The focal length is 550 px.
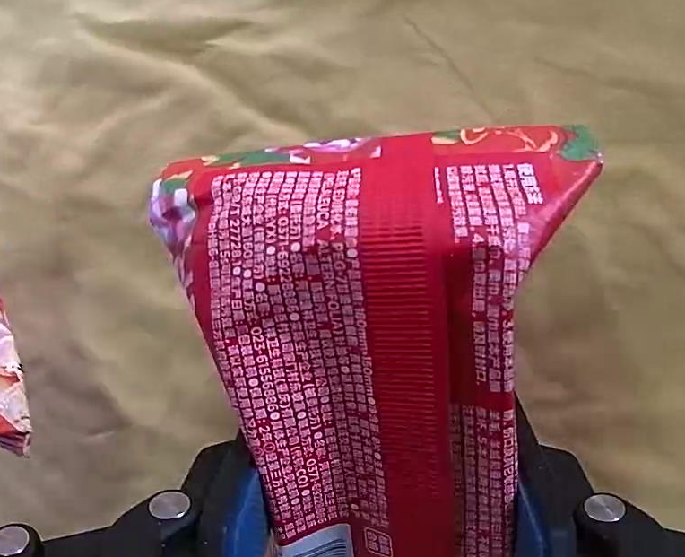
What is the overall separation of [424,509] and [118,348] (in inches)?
5.37

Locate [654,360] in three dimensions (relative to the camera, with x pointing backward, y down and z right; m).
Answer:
(-0.137, 0.024, 0.087)

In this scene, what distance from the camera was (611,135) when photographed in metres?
0.132

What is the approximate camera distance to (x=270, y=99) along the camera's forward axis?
6.11 inches

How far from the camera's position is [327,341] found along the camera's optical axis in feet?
0.266

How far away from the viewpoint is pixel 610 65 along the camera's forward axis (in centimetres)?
12.9

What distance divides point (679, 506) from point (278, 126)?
17.2cm

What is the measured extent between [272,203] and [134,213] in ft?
0.360

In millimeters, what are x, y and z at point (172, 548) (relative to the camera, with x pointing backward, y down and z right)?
(-72, 40, -26)

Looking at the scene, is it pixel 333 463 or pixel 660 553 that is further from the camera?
pixel 333 463

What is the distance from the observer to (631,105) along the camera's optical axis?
0.424ft

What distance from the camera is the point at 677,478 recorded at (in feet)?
0.459

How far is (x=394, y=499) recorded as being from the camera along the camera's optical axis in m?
0.086

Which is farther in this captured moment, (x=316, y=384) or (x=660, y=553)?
(x=316, y=384)

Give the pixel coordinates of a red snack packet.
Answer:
(381,351)

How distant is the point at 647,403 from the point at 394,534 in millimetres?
94

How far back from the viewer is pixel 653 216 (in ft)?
0.435

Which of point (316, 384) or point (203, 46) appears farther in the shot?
point (203, 46)
